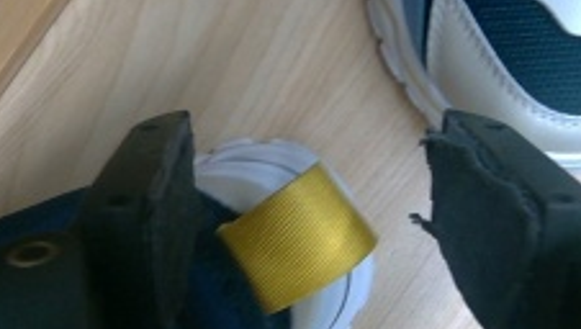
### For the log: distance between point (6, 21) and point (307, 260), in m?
0.158 m

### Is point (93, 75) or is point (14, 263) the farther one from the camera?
point (93, 75)

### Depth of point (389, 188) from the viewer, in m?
0.205 m

